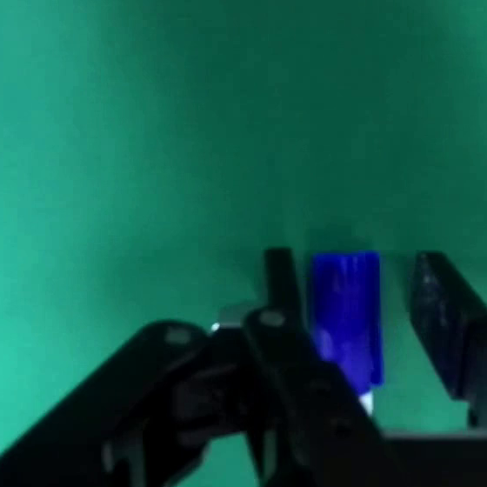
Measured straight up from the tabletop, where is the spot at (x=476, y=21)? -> Its height is 0.0 centimetres.
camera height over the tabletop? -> It's 17.3 centimetres up.
